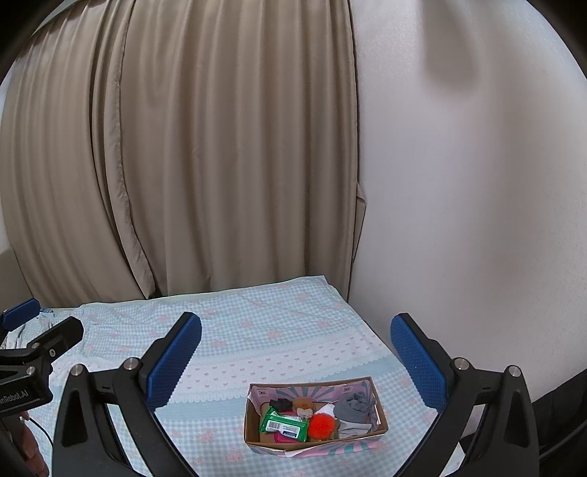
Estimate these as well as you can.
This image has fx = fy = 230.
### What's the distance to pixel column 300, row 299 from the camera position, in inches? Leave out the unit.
35.5

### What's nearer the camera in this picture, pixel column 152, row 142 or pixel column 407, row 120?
pixel column 407, row 120

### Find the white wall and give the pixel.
column 458, row 219

